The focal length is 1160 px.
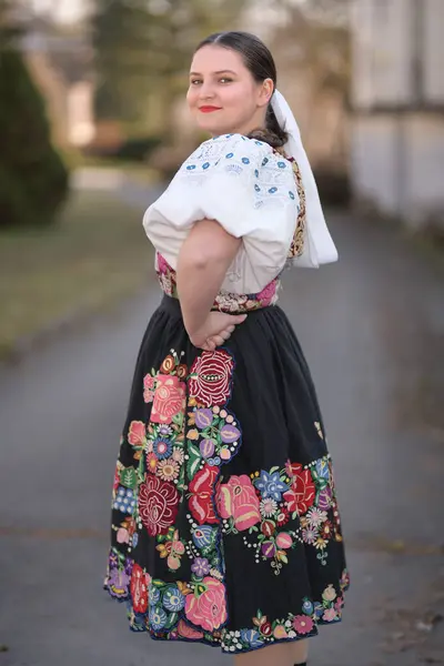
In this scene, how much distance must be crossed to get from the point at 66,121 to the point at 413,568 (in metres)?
67.4

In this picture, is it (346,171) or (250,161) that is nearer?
(250,161)

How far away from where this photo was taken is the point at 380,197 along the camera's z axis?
19984mm

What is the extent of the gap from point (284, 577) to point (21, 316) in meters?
7.19

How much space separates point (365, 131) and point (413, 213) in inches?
185

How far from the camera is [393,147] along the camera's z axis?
18984 millimetres

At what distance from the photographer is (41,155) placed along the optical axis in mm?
18828

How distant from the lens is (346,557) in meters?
4.34

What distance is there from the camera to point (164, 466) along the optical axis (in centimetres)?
287

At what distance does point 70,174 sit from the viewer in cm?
1956

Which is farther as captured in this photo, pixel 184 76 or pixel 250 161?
pixel 184 76

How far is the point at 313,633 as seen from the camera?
113 inches

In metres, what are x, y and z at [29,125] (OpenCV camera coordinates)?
(-3.09, -3.33, 18.61)

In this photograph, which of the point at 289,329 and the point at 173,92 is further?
the point at 173,92

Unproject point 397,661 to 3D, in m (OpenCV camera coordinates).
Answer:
(0.53, 0.99, 3.50)

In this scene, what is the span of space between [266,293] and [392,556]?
182cm

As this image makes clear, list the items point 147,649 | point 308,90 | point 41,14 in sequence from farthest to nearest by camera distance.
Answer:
point 41,14 > point 308,90 > point 147,649

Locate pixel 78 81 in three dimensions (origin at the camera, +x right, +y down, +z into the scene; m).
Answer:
(-9.26, -16.19, 74.62)

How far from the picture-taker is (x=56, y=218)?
19969mm

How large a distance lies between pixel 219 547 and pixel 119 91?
182 ft

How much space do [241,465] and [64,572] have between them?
164cm

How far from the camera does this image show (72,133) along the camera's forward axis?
225 ft

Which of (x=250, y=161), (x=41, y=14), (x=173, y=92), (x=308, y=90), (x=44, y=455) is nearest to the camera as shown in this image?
(x=250, y=161)
